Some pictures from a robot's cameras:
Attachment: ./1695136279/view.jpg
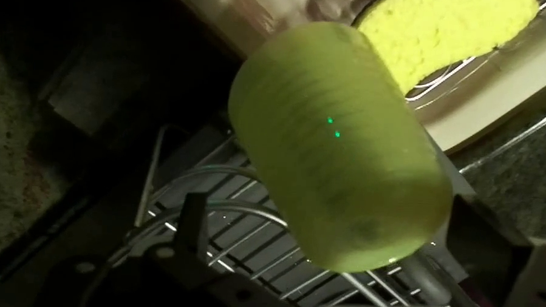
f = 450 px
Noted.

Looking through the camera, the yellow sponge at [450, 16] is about 324 millimetres away.
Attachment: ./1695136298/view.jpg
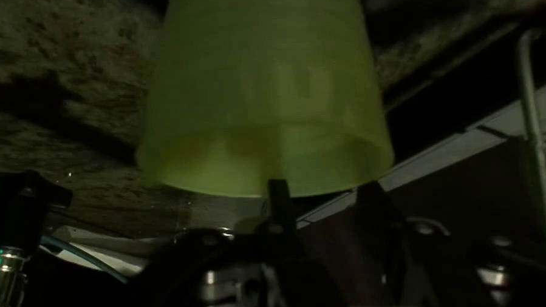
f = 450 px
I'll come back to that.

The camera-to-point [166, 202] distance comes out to 470 millimetres.
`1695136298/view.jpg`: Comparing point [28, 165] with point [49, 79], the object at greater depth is point [28, 165].
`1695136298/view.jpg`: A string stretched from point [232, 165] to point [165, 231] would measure 456 millimetres.
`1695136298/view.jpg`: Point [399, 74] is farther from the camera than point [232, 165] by 68 millimetres.
